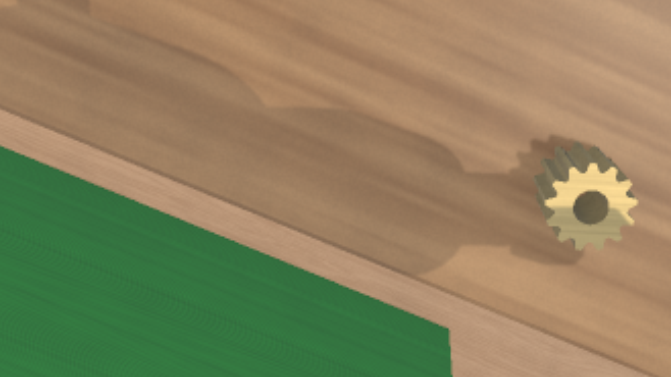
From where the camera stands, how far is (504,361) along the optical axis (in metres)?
1.061

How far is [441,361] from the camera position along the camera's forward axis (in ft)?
3.160

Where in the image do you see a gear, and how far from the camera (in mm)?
(590, 206), 207 mm

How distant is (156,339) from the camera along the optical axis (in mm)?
786

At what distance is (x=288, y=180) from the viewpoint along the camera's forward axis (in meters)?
0.223

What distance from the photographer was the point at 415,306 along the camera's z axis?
105.2cm

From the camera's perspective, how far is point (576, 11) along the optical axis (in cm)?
20.4

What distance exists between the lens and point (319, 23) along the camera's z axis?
0.694 feet

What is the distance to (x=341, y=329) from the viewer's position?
3.096 feet
